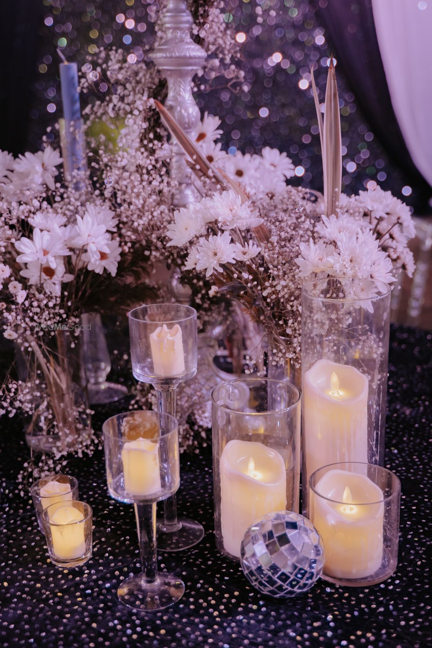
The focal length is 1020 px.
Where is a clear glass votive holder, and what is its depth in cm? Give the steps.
Pixel: (253, 455)
Opposite edges: (239, 559), (263, 378)
Apparent span = √((263 - 239)² + (559 - 378)²) = 183 px
Actual span ≈ 20.2 cm
Distance from the camera = focal length × actual span / apparent span = 1020 × 20.2 / 183 = 112.6 cm
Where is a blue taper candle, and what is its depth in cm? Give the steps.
Pixel: (72, 125)
Opposite edges: (60, 52), (77, 189)
Apparent span = √((77 - 60)² + (189 - 52)²) = 138 px
Actual span ≈ 19.5 cm
Distance from the camera = focal length × actual span / apparent span = 1020 × 19.5 / 138 = 144.1 cm
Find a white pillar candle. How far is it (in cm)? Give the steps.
Pixel: (334, 415)
Opposite edges: (333, 462), (335, 363)
Apparent span = √((335 - 333)² + (462 - 363)²) = 99 px
Actual span ≈ 11.1 cm
Distance from the camera = focal length × actual span / apparent span = 1020 × 11.1 / 99 = 114.4 cm
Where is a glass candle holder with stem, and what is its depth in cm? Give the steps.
Pixel: (165, 374)
Opposite edges: (161, 304), (179, 549)
Apparent span = √((179 - 161)² + (549 - 304)²) = 246 px
Actual span ≈ 27.7 cm
Distance from the camera = focal length × actual span / apparent span = 1020 × 27.7 / 246 = 114.9 cm
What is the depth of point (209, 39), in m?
1.434
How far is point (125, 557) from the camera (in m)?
1.141
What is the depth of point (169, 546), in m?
1.158
